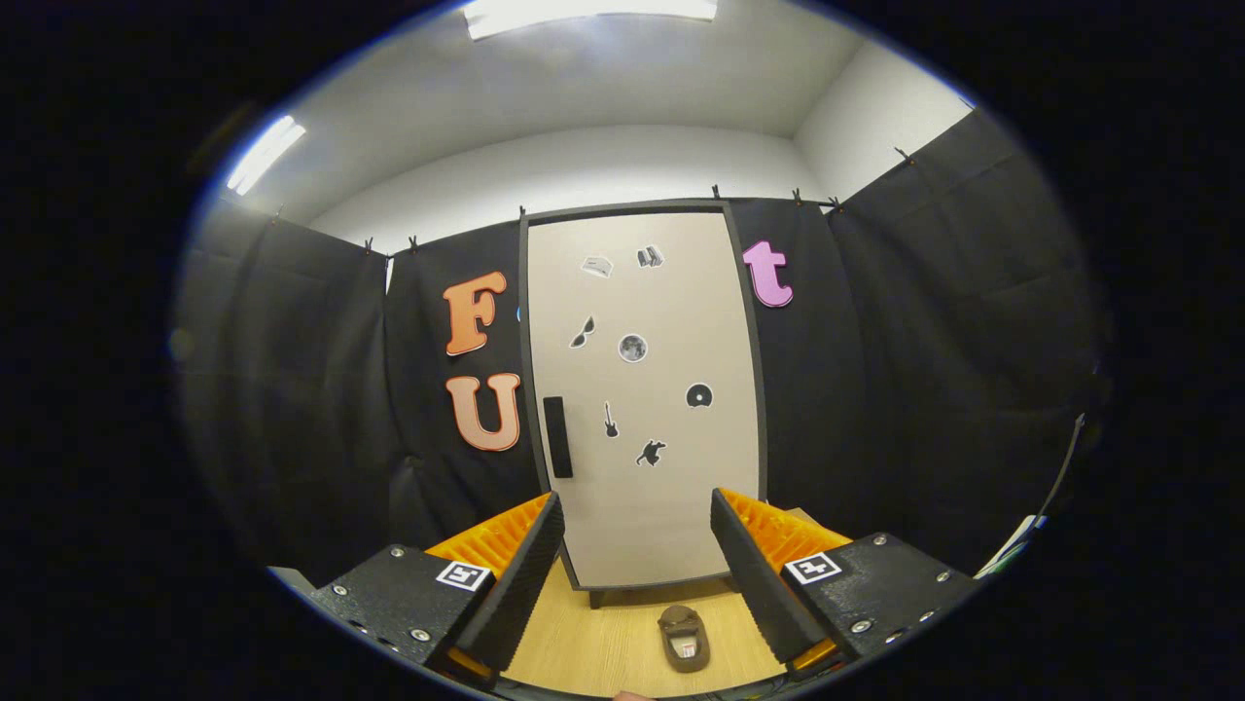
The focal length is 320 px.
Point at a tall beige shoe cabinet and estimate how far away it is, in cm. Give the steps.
Position in the image: (647, 399)
Opposite edges: (535, 404), (762, 384)
Size in the image = sqrt((762 - 535)^2 + (404 - 384)^2) = 228 px
Actual size ≈ 34.9 cm
Distance from the camera = focal length * actual size / size in the image = 320 * 34.9 / 228 = 49.0 cm
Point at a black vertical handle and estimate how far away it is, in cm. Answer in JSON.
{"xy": [556, 436], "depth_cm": 44.6}
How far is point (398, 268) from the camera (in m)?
1.108
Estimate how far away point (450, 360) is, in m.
1.050
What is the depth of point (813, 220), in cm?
102.0
